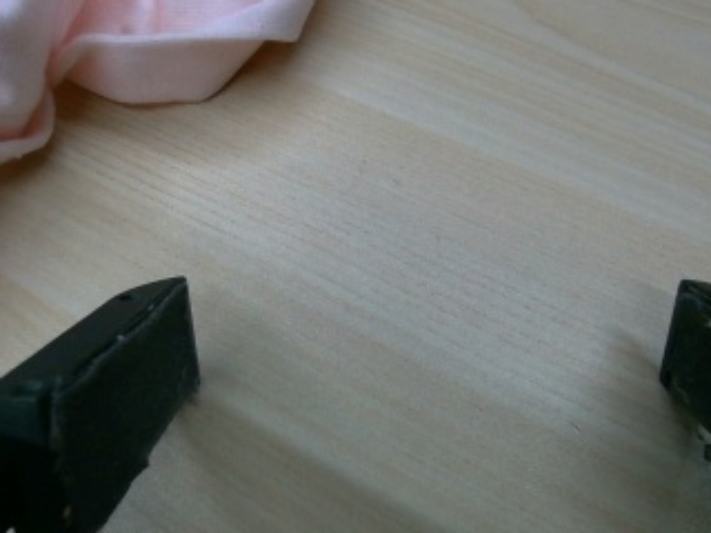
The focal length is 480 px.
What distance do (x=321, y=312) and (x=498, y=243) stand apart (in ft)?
0.143

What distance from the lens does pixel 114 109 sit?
134 millimetres

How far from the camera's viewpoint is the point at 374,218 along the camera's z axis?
0.114 metres

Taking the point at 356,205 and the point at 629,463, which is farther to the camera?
the point at 356,205

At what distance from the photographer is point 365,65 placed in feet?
0.447

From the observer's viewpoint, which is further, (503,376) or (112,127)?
(112,127)

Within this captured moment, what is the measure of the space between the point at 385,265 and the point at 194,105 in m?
0.071

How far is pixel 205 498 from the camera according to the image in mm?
92

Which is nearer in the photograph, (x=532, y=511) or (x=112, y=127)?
(x=532, y=511)

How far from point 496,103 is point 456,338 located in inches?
2.63

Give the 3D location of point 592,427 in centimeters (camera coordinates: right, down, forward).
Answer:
(4.8, 3.2, 9.4)

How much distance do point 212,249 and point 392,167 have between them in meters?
0.048

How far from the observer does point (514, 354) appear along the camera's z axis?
0.330ft

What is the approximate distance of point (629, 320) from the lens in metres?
0.101

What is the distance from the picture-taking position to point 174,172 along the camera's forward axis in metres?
0.126

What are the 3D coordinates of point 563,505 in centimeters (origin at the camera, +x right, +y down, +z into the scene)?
(3.9, 4.5, 8.8)

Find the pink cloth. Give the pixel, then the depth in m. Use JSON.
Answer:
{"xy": [49, 56], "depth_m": 0.126}

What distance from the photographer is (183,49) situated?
0.381 feet
